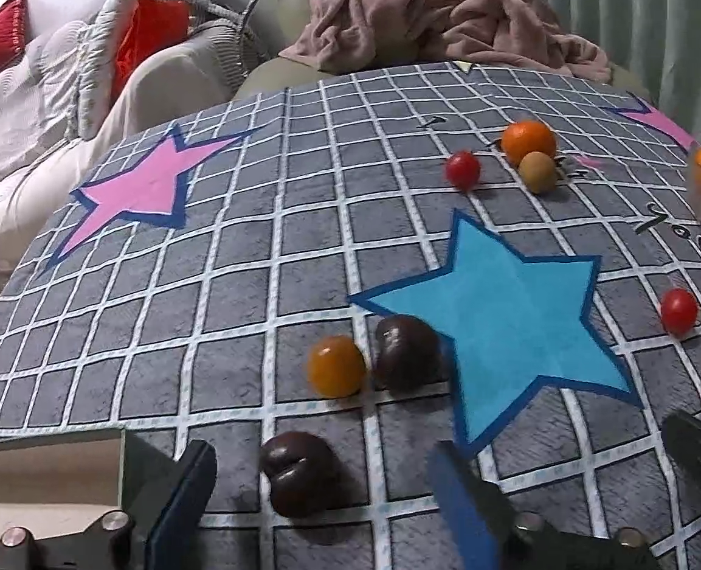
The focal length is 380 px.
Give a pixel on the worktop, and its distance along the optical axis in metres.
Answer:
(256, 309), 0.176 metres

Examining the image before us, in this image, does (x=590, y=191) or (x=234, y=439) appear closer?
(x=234, y=439)

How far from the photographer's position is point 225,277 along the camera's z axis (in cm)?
19.5

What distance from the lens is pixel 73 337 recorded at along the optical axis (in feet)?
0.60

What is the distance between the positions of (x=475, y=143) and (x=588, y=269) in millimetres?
143

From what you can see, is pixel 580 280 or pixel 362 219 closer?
pixel 580 280

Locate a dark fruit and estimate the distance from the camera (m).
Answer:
(302, 480), 0.101 m

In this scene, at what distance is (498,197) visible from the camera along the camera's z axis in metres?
0.22

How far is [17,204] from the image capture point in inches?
30.70

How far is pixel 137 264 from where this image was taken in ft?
0.72

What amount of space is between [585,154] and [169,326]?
32.4 centimetres

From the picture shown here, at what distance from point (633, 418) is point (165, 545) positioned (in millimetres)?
166

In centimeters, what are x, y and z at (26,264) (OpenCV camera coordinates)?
(-30.4, -3.6, 25.9)

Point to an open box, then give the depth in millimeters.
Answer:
(19, 468), 107 millimeters

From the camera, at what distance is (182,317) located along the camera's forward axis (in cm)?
18.1

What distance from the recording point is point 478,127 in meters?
0.29

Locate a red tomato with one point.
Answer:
(679, 311)

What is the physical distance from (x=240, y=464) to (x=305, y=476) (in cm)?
3.7

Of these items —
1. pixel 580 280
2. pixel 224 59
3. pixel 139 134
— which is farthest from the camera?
pixel 224 59

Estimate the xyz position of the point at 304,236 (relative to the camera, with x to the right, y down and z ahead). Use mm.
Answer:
(-26, -27, 209)

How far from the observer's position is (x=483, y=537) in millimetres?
63

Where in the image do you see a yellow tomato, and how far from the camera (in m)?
[337, 367], 0.130 m

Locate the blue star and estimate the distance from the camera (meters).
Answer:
[512, 322], 0.152 meters
